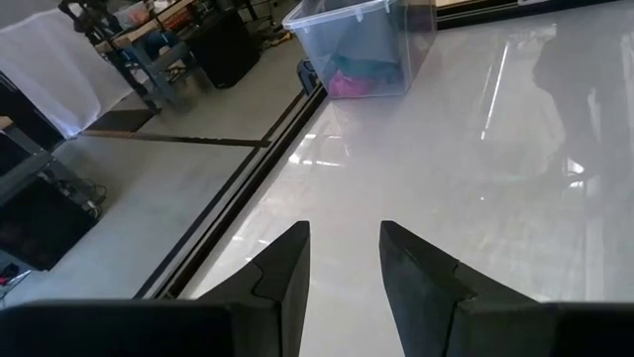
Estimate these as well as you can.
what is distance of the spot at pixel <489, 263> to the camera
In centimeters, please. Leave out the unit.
27.5
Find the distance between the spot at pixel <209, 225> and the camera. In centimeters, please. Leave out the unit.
43.7
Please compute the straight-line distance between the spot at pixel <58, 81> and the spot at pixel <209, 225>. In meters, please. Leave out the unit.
4.258
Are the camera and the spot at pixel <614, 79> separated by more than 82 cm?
No.
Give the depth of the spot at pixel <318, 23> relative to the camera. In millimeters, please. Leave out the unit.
454
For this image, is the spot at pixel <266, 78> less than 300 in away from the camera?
Yes.
